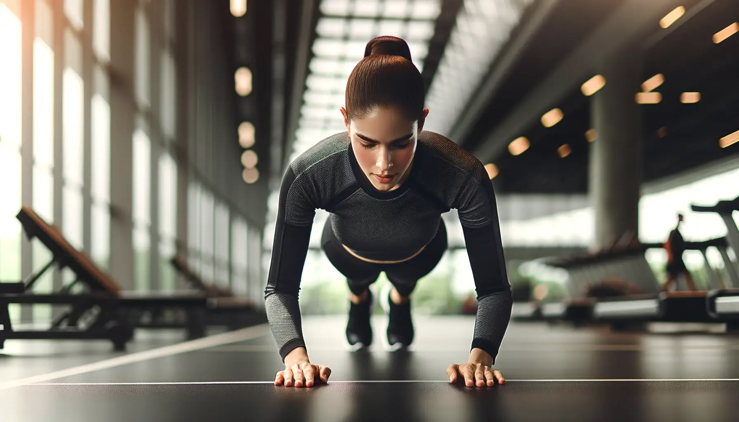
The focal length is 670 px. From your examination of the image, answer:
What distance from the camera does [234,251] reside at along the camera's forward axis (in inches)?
1017

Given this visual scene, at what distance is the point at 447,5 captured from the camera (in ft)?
48.0

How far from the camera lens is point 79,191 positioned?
846cm

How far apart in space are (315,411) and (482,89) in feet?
61.4

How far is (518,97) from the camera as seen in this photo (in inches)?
773

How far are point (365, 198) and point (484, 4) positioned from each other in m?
13.0

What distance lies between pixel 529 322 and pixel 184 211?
8.13m

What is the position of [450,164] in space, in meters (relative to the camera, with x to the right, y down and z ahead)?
(0.28, -0.16, 2.30)

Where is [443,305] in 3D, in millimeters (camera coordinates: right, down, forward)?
(3327, 4212, 29859)

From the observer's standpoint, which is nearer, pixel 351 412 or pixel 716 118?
pixel 351 412

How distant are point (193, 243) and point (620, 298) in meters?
10.7

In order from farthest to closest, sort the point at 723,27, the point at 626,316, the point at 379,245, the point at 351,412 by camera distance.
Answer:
the point at 723,27 > the point at 626,316 > the point at 379,245 > the point at 351,412

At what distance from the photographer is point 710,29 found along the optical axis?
12.3m

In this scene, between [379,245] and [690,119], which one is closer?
[379,245]

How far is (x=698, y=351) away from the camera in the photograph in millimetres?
3908

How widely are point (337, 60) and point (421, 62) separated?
88.7 inches

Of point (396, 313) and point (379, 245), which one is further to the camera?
point (396, 313)

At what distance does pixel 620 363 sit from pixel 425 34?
14047 millimetres

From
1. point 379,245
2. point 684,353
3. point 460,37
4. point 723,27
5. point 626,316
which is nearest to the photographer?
point 379,245

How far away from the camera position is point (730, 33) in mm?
11438

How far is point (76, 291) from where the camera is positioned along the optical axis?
9305 mm

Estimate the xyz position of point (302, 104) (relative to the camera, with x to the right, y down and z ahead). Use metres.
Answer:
(-2.12, -3.38, 21.17)

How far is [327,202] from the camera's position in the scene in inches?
94.7
